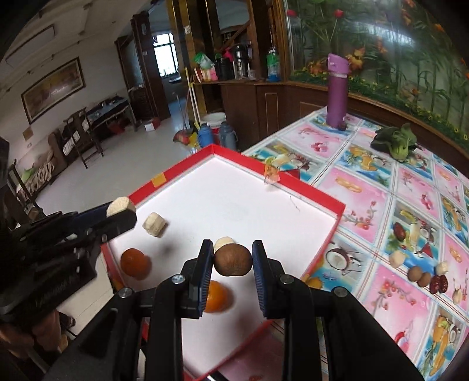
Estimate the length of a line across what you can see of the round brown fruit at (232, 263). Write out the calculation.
Actual span ≈ 2.2 cm
Opposite edges: (232, 243), (233, 276)
Span in the image = √((233 − 232)² + (276 − 243)²) = 33 px
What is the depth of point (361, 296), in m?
0.141
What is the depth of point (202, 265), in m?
0.090
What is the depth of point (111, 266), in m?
0.177
